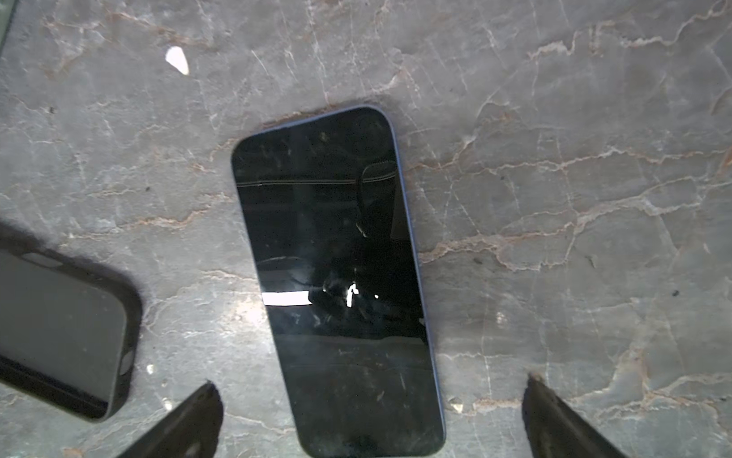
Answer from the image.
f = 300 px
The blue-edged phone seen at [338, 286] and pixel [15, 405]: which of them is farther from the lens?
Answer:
Pixel [15, 405]
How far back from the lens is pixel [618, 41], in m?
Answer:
About 0.110m
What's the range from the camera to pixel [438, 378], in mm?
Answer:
About 140mm
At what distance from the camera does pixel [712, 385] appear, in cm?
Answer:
About 12.3cm
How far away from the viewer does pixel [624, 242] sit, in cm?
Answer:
About 12.0cm
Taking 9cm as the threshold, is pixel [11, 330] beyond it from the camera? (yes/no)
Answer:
Yes
